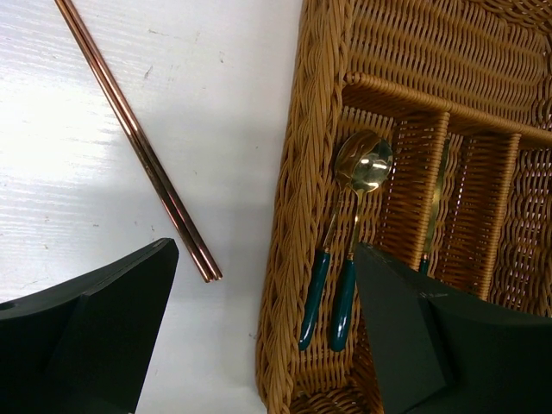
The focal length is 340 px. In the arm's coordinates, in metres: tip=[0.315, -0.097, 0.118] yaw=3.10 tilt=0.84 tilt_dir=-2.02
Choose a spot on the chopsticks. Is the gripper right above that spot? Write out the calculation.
Chopsticks: pixel (142, 151)
Where the gripper would land: (208, 214)
Gap right in the picture ≈ -0.043 m
Gap up in the picture ≈ 0.044 m
Picture right, in the arm's axes = (cos(yaw), sin(yaw)) = (cos(3.10), sin(3.10)) = (-0.999, 0.042)
Picture up, in the arm's axes = (-sin(yaw), cos(yaw)) = (-0.042, -0.999)
Move = gap right × picture right + gap up × picture up = -0.043 × (-0.999, 0.042) + 0.044 × (-0.042, -0.999) = (0.041, -0.046) m
Goal = tip + move = (0.315, -0.097) + (0.041, -0.046) = (0.356, -0.143) m
Distance to move = √(0.041² + (-0.046)²) = 0.062 m
Lined up (within 0.02 m)? 0.062 ≥ 0.02, so no
